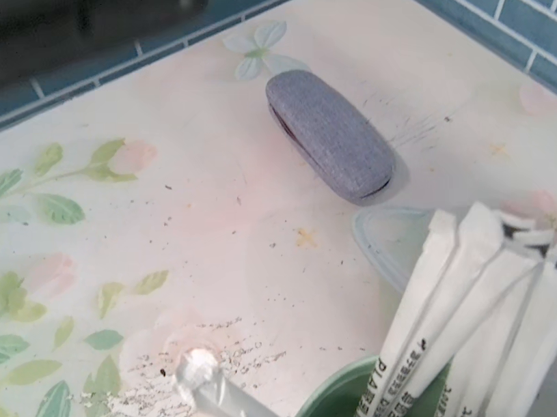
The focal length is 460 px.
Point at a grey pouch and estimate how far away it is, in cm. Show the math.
Pixel: (347, 151)
Endpoints: (302, 154), (355, 108)
Size in the image = √((355 − 302)² + (154 − 108)²) = 70 px
True size ≈ 6.5 cm
Distance from the camera = focal length × true size / size in the image = 460 × 6.5 / 70 = 42.7 cm
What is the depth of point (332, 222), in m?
0.416
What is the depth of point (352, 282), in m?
0.384
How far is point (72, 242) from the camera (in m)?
0.395
